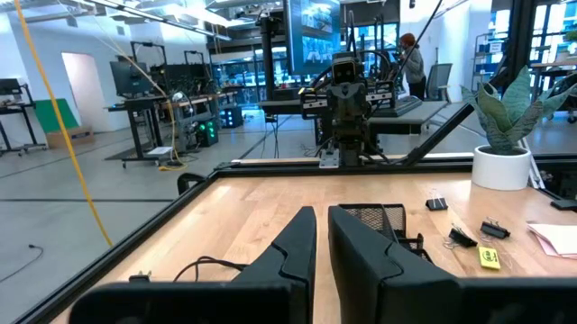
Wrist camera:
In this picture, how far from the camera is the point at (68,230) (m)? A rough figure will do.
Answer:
2.47 m
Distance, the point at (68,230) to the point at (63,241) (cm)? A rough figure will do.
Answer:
19 cm
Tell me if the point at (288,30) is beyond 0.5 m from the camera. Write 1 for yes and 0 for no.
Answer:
1
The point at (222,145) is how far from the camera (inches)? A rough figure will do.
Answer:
195 in
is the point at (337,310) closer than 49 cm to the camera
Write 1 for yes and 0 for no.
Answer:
1
